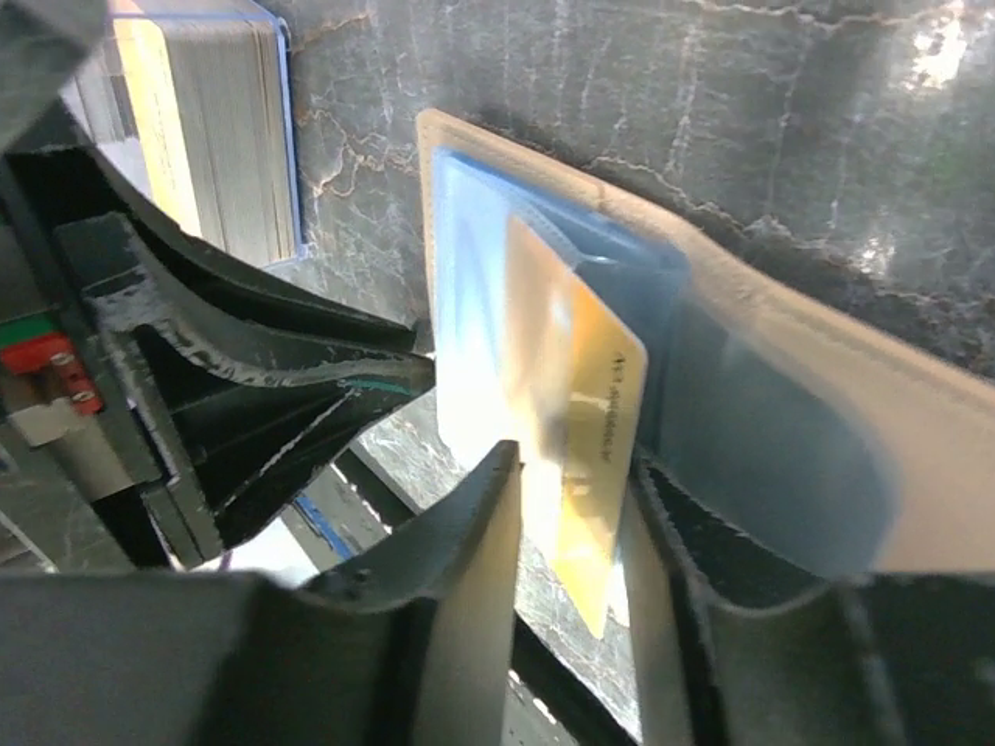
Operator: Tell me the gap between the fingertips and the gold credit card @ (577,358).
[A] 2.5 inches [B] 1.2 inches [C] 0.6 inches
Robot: B
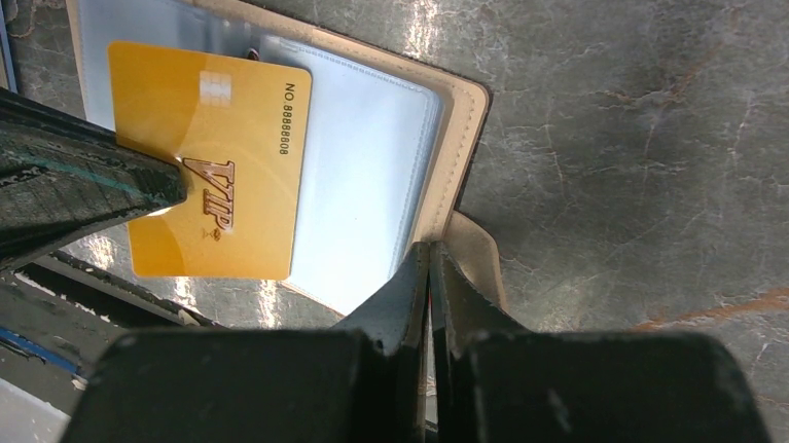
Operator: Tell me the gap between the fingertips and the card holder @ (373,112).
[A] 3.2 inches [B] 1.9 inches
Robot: B
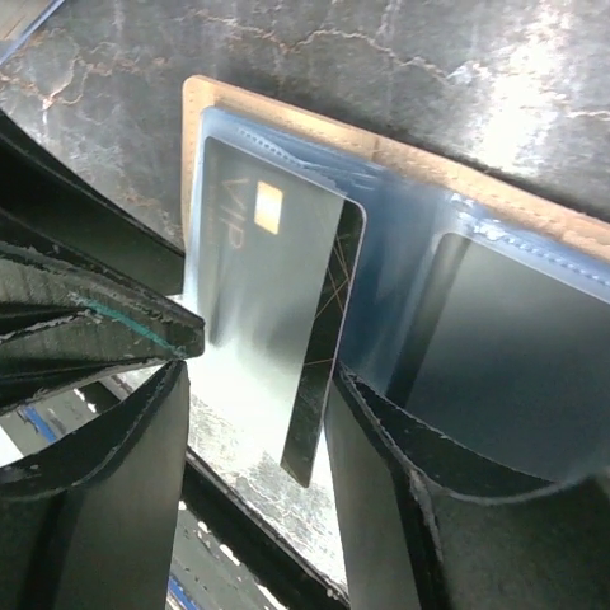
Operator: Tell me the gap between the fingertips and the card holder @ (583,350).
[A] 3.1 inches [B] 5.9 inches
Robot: A
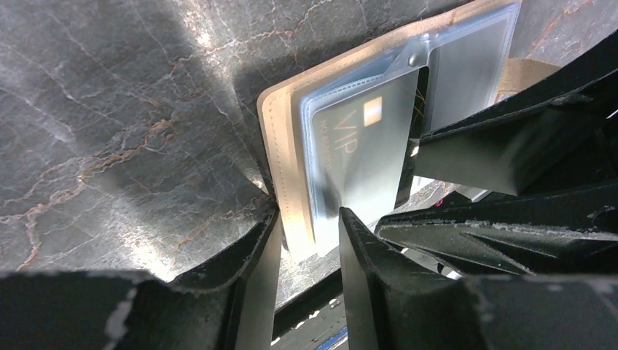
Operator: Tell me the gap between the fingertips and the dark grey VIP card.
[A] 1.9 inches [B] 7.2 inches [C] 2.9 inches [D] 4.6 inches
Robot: A
